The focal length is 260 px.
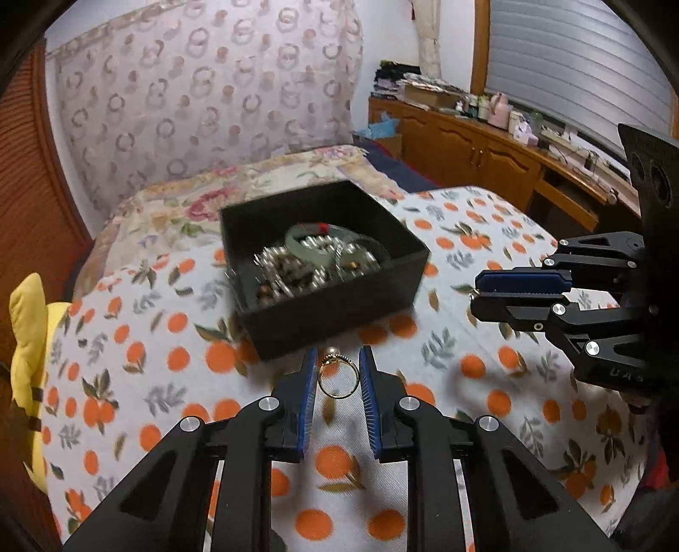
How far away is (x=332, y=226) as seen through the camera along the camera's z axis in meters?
0.250

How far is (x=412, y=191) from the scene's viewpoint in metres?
0.945

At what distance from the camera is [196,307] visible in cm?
20.3

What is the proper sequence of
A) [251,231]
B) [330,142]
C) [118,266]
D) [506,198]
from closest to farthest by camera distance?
[251,231] → [118,266] → [506,198] → [330,142]

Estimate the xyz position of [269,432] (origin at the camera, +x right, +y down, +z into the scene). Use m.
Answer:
(-0.022, 0.045, 0.071)

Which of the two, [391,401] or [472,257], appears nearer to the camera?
[391,401]

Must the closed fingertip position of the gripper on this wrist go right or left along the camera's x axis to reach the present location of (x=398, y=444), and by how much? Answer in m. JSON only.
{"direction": "right", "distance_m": 0.018}

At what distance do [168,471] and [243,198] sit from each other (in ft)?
3.299

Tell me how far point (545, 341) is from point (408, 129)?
186.3 centimetres

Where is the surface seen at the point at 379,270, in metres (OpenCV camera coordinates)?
(0.024, -0.011, 0.155)

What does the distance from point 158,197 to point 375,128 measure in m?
1.439

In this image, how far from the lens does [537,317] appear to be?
0.099 metres

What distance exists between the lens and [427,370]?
6.66 inches

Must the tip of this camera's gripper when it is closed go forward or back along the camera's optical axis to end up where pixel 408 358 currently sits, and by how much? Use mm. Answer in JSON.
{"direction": "forward", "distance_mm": 45}

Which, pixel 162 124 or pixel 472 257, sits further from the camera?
pixel 162 124

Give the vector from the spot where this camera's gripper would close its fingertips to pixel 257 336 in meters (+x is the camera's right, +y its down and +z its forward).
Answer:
(-0.048, -0.007, 0.018)

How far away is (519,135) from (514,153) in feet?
0.450

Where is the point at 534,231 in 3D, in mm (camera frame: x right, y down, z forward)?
(292, -86, 303)

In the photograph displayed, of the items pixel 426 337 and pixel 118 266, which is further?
pixel 118 266

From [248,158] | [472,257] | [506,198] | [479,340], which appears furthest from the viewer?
[248,158]

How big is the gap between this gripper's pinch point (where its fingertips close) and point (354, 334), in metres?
0.060

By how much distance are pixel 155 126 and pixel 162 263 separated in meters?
1.800

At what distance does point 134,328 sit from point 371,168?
3.697 ft

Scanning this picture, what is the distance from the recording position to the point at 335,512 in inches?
4.16

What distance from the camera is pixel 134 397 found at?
0.141m

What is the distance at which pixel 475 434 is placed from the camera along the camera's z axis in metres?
0.063

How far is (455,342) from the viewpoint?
0.184 m
